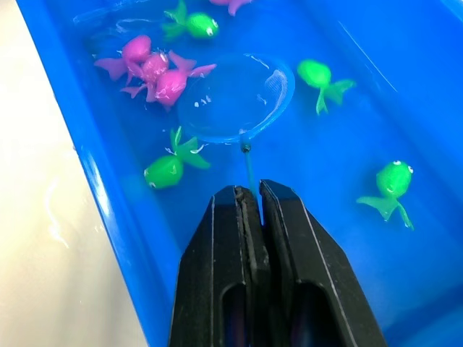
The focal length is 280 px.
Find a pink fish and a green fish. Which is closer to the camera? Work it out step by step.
Pink fish: at (137, 50), depth ≈ 18.2 cm
Green fish: at (394, 177), depth ≈ 15.3 cm
Depths: 15.3 < 18.2
Answer: green fish
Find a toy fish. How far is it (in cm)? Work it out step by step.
Pixel: (164, 173)
Opposite edges: (144, 172), (197, 145)
Apparent size = √((197 - 144)² + (172 - 145)²) = 59 px
True size ≈ 3.4 cm
Depth = focal length × true size / apparent size = 280 × 3.4 / 59 = 16.1 cm
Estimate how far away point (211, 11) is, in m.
0.20
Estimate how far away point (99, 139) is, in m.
0.11
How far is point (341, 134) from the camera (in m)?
0.17
